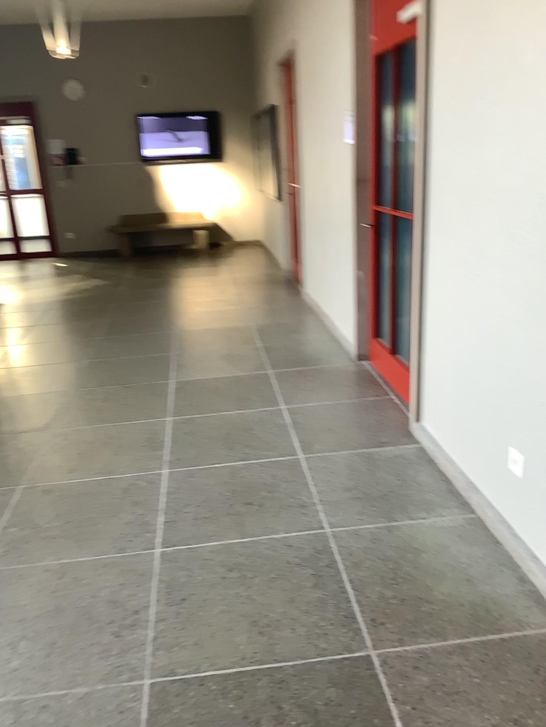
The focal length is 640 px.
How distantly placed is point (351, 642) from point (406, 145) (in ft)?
8.23

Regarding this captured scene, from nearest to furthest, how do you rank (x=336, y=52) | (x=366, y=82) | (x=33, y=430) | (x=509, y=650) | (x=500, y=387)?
(x=509, y=650) < (x=500, y=387) < (x=33, y=430) < (x=366, y=82) < (x=336, y=52)

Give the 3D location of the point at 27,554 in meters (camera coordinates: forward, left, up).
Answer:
(2.57, 0.98, -0.76)

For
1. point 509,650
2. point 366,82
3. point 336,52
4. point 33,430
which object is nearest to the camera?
point 509,650

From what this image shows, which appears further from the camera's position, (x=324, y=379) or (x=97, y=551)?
(x=324, y=379)

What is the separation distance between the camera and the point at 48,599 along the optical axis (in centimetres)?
230

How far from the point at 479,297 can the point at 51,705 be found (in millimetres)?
2032

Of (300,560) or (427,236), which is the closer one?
(300,560)

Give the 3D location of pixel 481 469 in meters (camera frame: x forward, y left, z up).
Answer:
(2.64, -0.86, -0.44)

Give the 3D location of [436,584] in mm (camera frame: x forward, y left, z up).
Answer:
(2281, -578, -782)

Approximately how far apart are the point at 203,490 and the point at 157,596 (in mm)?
741

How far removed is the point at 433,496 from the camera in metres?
2.84

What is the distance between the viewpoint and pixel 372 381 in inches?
166

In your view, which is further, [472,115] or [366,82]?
[366,82]

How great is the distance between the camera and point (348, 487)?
294cm

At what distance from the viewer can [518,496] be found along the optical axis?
2336mm

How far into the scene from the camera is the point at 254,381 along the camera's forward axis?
4.33 m

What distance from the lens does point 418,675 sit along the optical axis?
6.22ft

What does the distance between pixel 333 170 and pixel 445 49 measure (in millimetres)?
2238

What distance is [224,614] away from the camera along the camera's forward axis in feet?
7.16

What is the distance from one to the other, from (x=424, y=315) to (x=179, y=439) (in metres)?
1.47

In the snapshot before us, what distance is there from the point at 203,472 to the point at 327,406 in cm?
102

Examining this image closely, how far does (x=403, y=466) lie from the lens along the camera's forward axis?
311cm
